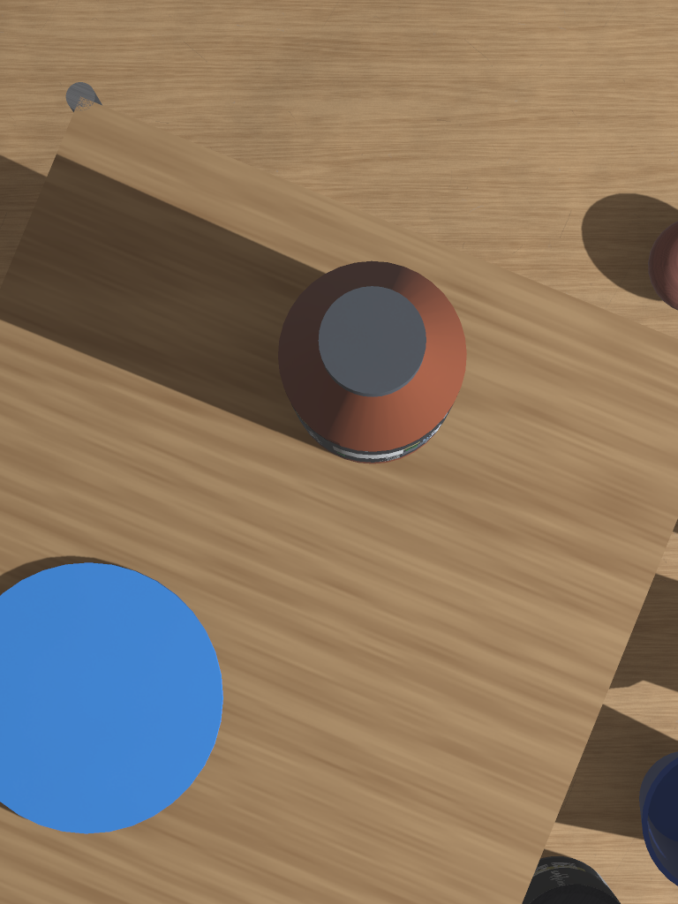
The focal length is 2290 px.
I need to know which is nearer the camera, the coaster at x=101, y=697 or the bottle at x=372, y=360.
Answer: the bottle
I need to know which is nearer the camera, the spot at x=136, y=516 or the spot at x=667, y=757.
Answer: the spot at x=136, y=516
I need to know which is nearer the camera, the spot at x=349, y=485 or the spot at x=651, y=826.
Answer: the spot at x=349, y=485
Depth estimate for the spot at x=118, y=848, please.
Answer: 79 centimetres
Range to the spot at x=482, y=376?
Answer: 79 centimetres
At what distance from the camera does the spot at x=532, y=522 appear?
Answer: 79 centimetres
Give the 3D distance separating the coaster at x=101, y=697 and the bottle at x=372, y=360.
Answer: 21 centimetres
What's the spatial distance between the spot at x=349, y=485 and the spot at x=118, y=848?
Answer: 15 centimetres
